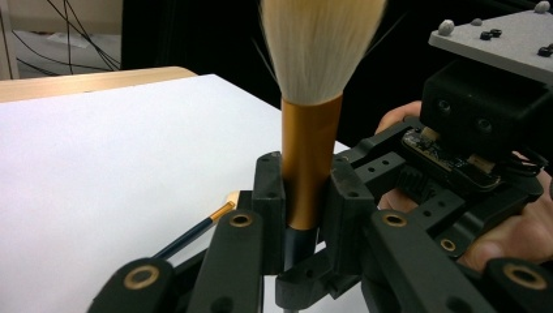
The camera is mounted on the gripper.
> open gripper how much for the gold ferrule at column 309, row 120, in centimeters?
1.5 cm
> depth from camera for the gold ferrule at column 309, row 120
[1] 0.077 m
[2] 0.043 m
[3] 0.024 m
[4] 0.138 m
1
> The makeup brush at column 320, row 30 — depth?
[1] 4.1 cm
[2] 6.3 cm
2
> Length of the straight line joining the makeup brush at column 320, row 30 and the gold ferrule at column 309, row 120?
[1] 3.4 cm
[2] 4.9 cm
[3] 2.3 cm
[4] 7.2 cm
3
